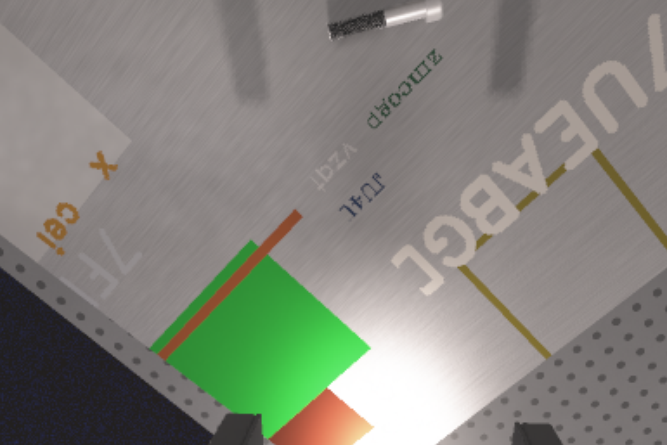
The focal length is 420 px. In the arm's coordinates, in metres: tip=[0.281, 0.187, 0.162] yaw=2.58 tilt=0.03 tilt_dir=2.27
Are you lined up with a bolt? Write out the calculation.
Bolt: pixel (392, 16)
Spot straight below the gripper: (381, 322)
Offset right in the image ≈ 0.001 m
Offset up in the image ≈ 0.118 m
Image right, in the arm's axes = (cos(yaw), sin(yaw)) = (cos(2.58), sin(2.58)) = (-0.846, 0.533)
Image up, in the arm's axes = (-sin(yaw), cos(yaw)) = (-0.533, -0.846)
Move = offset right × image right + offset up × image up = 0.001 × (-0.846, 0.533) + 0.118 × (-0.533, -0.846) = (-0.064, -0.099) m
Goal = tip + move = (0.281, 0.187) + (-0.064, -0.099) = (0.217, 0.088) m
Distance to move = √((-0.064)² + (-0.099)²) = 0.118 m
Lined up (within 0.02 m)? 0.118 ≥ 0.02, so no
